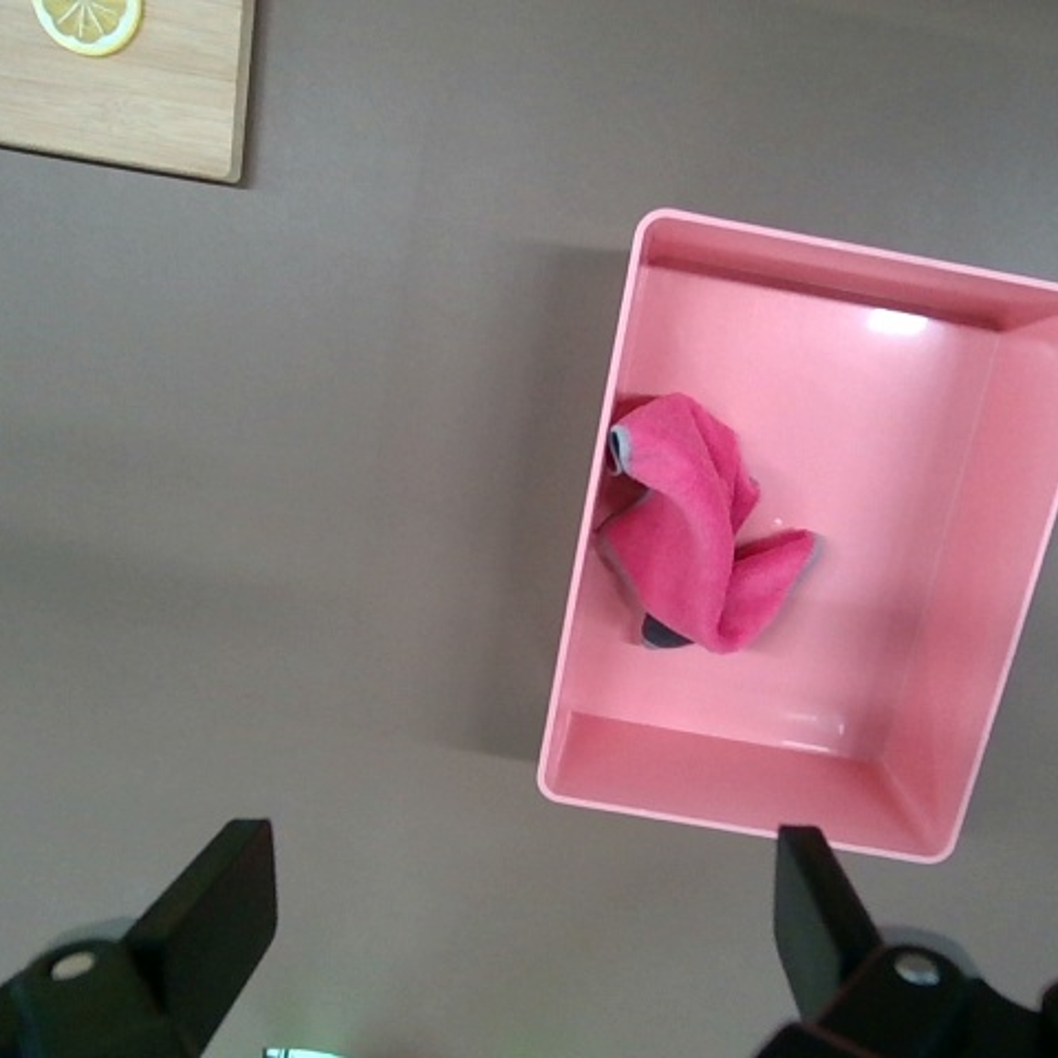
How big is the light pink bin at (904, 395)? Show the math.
True size: about 32.3 cm
Opposite edges: (767, 834), (879, 251)
Apparent size = sqrt((879 - 767)^2 + (834 - 251)^2) = 594 px
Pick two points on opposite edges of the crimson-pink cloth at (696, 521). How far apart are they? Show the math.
True size: about 9.8 cm
Opposite edges: (627, 577), (751, 478)
Apparent size = sqrt((751 - 627)^2 + (577 - 478)^2) = 159 px
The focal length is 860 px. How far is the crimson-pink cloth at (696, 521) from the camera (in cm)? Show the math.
Distance = focal length * true size / apparent size = 860 * 9.8 / 159 = 53.0 cm
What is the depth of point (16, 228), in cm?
51.2
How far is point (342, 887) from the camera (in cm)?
60.6
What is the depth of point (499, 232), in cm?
50.7
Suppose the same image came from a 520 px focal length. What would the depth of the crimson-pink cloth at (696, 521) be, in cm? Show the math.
Distance = focal length * true size / apparent size = 520 * 9.8 / 159 = 32.1 cm
